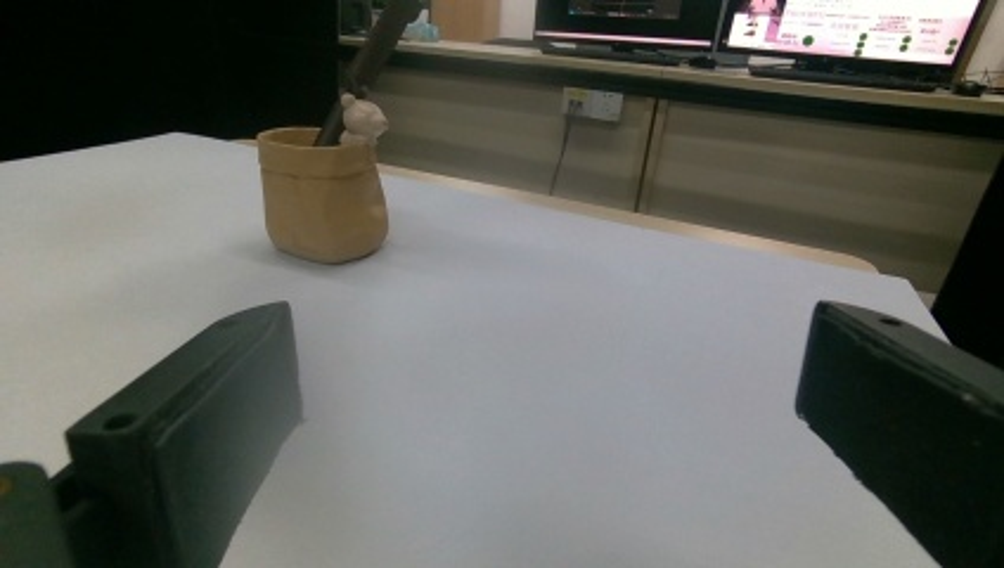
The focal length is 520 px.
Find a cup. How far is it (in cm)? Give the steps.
Position in the image: (325, 207)
Edge pixels: (263, 200), (381, 187)
Size in pixels = sqrt((381 - 263)^2 + (200 - 187)^2) = 119 px
Real size ≈ 7.8 cm
Distance = focal length * real size / size in pixels = 520 * 7.8 / 119 = 34.1 cm
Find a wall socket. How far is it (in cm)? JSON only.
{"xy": [588, 102], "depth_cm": 143.8}
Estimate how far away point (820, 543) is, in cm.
17.8
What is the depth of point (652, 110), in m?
1.417
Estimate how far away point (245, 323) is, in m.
0.077
